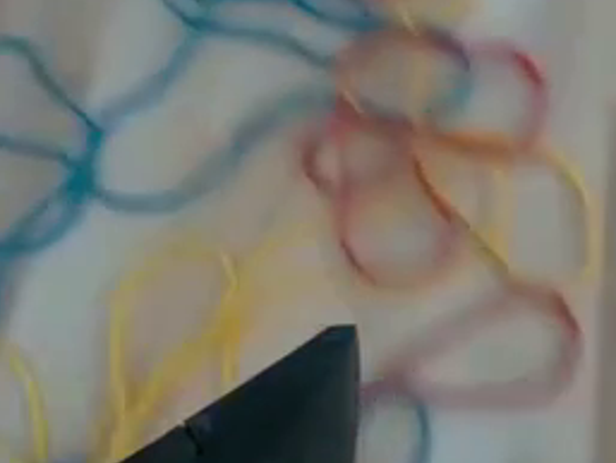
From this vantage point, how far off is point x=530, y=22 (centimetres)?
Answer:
It's roughly 24.6 cm from the lens.
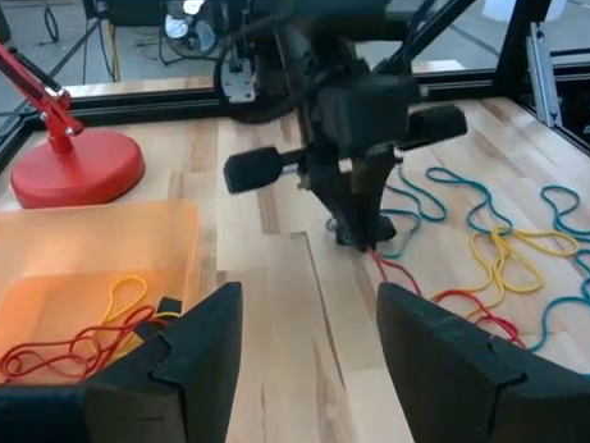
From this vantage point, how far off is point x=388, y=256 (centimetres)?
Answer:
It's roughly 38.0 cm from the lens.
